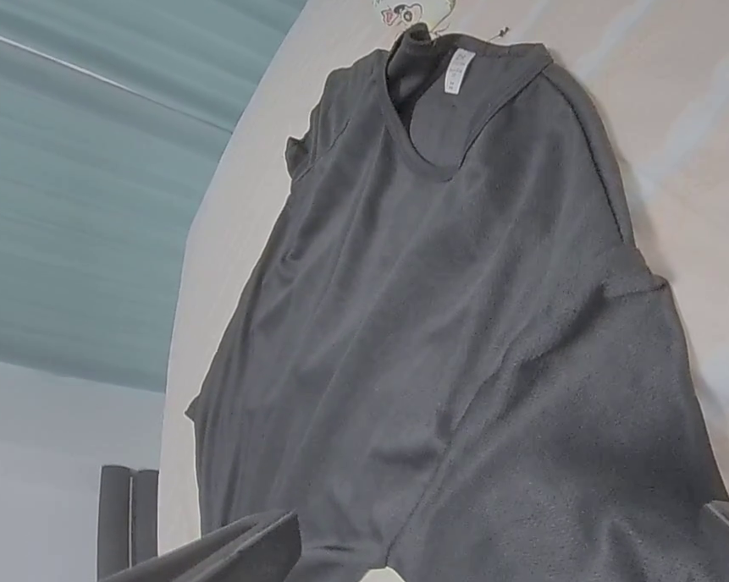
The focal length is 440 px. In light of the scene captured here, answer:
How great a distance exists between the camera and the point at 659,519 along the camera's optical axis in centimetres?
9.8

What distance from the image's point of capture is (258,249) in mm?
574

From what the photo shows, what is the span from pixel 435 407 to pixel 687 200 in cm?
13.7

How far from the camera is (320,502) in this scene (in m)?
0.27

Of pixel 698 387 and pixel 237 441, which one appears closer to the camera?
pixel 698 387

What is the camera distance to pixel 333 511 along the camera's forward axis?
0.25 meters

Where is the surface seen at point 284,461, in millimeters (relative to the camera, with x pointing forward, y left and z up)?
(327, 64, -127)

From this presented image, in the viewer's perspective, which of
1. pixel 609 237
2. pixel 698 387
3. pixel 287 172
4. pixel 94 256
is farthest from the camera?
pixel 94 256

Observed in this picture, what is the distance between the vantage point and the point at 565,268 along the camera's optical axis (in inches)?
5.94

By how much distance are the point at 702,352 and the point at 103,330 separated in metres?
2.56

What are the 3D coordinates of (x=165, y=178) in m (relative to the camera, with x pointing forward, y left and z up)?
(1.806, 0.841, 0.458)

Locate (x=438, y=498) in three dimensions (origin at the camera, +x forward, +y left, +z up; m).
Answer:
(0.175, -0.028, -0.088)

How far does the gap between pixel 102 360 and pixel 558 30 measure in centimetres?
267.6

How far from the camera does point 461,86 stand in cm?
26.6

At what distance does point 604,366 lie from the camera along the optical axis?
0.412 feet

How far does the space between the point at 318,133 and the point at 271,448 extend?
1.053ft

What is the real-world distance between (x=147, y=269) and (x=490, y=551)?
86.87 inches

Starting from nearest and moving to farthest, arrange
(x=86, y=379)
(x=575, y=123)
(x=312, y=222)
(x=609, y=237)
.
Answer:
1. (x=609, y=237)
2. (x=575, y=123)
3. (x=312, y=222)
4. (x=86, y=379)

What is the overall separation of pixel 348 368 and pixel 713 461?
0.21m

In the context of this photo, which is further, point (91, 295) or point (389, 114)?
point (91, 295)

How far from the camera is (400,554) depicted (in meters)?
0.19

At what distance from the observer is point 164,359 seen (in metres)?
2.44
